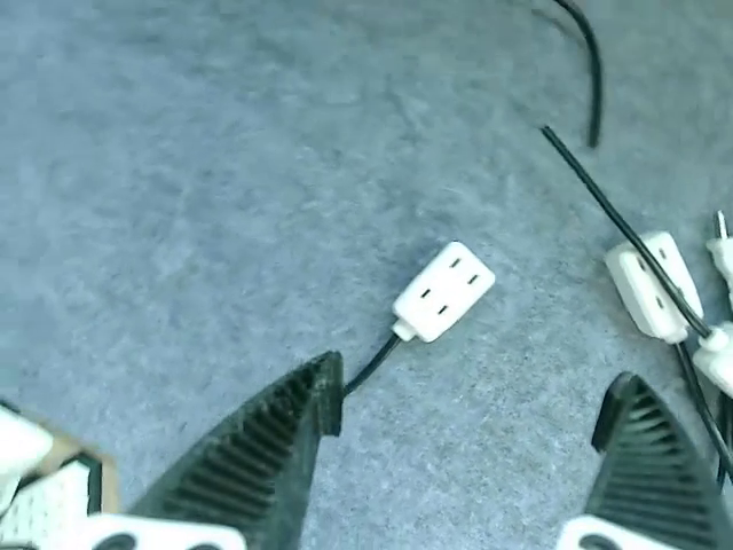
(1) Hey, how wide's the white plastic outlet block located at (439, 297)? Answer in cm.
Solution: 3.0 cm
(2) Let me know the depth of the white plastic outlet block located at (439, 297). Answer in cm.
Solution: 26.6 cm
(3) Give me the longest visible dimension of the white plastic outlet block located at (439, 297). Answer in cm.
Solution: 5.7 cm
